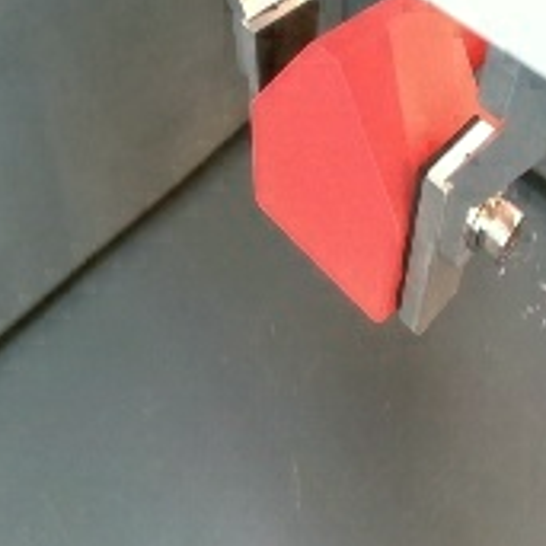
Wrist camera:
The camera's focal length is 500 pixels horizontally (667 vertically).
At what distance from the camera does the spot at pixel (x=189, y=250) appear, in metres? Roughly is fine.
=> about 0.26 metres
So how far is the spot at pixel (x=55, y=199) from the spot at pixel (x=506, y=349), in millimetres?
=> about 218 millimetres
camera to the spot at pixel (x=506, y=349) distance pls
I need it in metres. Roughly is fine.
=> about 0.22 metres
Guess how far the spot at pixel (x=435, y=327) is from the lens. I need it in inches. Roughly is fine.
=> about 9 inches
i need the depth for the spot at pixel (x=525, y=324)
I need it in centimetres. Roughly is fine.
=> about 22 centimetres
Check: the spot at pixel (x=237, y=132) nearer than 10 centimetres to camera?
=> no
